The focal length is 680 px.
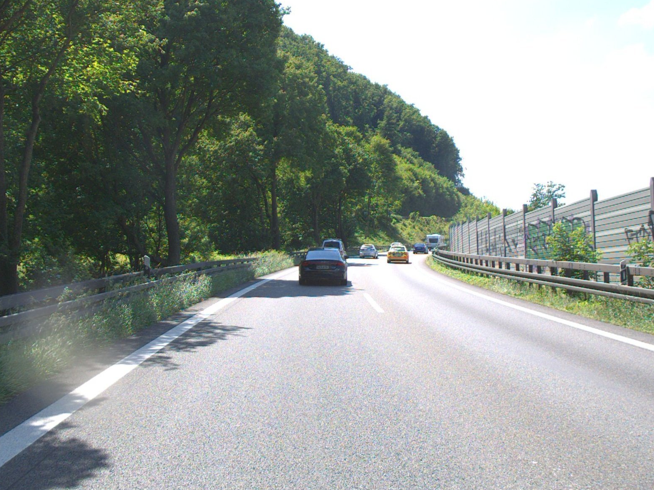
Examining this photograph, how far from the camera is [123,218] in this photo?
1098 inches

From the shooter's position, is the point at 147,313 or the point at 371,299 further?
the point at 371,299

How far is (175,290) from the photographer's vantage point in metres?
15.3

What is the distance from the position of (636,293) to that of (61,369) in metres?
12.0

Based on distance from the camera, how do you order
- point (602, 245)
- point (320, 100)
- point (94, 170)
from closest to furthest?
point (602, 245)
point (94, 170)
point (320, 100)

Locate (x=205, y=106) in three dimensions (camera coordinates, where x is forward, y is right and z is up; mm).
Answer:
(33876, -6120, 6646)

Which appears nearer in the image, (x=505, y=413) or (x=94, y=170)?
(x=505, y=413)

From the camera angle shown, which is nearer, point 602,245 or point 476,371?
point 476,371

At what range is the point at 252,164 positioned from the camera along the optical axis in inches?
2023

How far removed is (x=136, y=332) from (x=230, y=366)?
3.66 m

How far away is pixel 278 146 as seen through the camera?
52.3 metres

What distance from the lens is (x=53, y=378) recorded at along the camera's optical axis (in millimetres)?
7624

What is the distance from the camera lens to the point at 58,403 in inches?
254

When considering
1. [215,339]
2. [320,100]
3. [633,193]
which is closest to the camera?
[215,339]

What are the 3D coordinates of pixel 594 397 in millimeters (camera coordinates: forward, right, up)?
(7146, 2791, -1522)

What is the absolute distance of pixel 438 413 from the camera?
6228 millimetres

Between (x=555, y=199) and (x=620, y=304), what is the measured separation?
1156cm

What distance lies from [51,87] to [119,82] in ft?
12.7

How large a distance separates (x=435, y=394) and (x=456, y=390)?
1.30 ft

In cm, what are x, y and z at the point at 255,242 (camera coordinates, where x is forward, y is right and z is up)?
(5376, -569, 21)

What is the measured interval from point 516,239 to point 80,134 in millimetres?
19578

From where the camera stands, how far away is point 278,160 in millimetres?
53588

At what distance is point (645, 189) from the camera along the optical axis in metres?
18.4
